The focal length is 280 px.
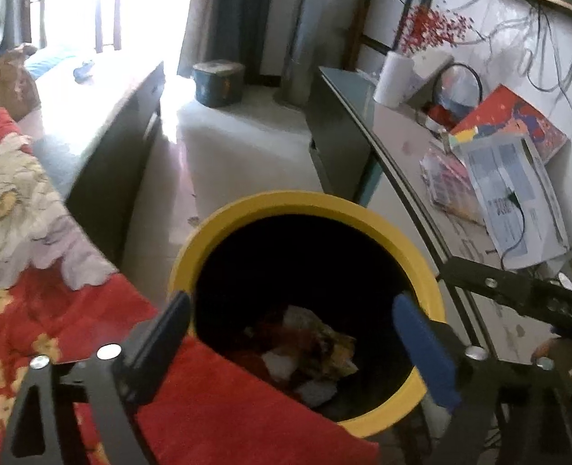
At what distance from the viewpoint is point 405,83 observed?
78.8 centimetres

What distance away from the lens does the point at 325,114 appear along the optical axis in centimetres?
100.6

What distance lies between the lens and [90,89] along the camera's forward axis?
2.269 ft

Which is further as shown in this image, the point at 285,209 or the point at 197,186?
the point at 197,186

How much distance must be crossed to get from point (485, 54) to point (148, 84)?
4.107 ft

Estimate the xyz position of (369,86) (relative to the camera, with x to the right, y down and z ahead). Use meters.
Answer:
(0.336, -0.590, 0.978)

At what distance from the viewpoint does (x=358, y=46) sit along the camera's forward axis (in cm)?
142.5

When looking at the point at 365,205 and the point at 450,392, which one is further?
the point at 365,205

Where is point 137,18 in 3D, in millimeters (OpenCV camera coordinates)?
(-1321, -1837, 1611)

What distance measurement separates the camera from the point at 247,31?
4.798 ft

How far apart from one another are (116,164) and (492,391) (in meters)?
0.85

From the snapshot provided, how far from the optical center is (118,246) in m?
0.75

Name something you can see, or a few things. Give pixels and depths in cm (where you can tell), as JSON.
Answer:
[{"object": "yellow bin", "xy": [309, 204], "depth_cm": 32.6}, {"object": "red flowered blanket", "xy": [15, 249]}]

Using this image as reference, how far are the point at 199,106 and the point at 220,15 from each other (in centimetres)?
64.3

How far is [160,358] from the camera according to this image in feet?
0.25

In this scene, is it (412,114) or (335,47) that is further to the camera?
(335,47)

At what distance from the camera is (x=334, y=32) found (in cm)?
132.7

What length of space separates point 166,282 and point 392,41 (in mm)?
1511
